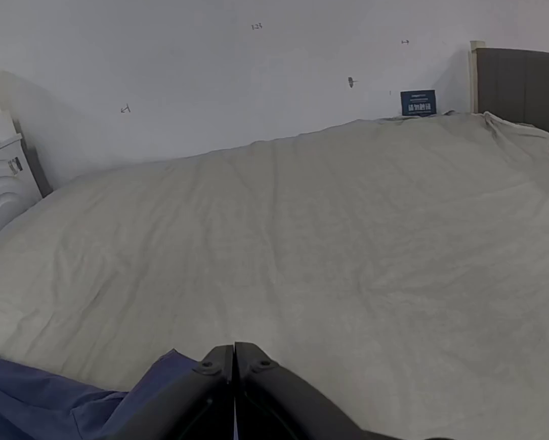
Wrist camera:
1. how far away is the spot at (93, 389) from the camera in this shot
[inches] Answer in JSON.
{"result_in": 9.3}
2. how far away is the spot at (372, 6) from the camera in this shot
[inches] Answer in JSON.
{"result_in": 36.6}
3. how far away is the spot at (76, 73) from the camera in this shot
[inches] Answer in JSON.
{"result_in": 39.5}
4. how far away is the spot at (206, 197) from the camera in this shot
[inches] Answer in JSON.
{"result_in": 26.7}
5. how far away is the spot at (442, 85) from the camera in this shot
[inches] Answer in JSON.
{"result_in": 42.4}
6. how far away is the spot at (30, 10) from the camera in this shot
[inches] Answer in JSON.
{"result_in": 31.2}
